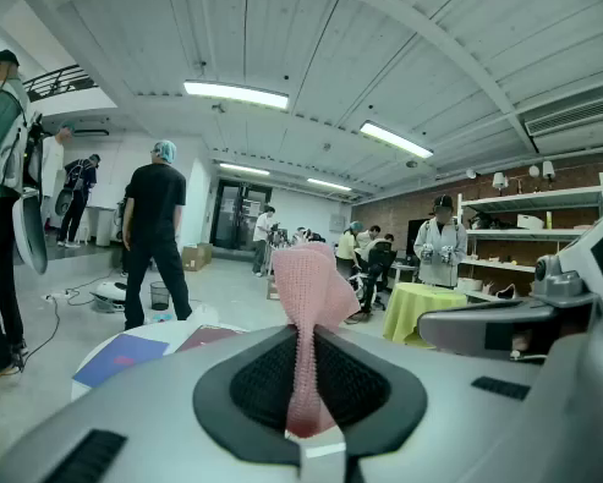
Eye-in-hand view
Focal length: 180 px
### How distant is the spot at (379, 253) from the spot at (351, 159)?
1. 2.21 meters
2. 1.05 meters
1

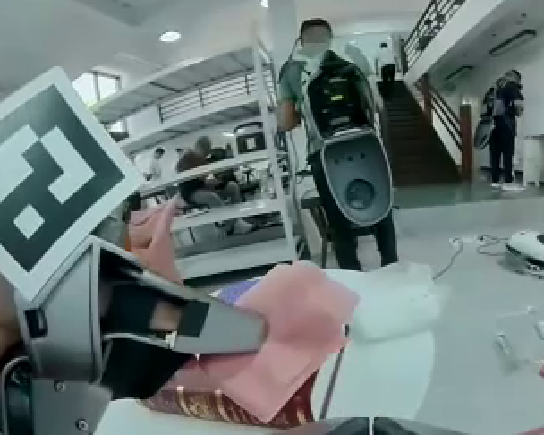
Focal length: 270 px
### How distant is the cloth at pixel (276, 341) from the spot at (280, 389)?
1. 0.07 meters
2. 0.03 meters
2

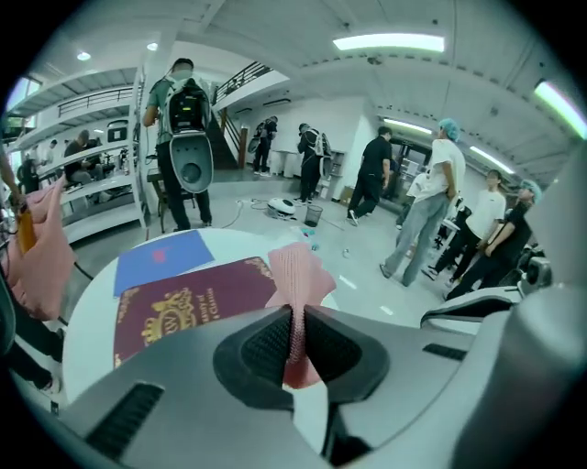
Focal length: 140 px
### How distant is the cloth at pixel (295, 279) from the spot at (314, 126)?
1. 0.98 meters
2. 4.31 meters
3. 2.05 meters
2

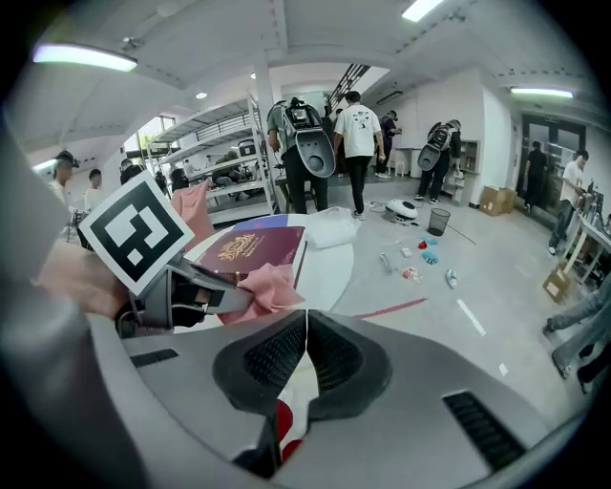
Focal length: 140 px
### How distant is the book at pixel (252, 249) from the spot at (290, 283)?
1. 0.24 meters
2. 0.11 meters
2

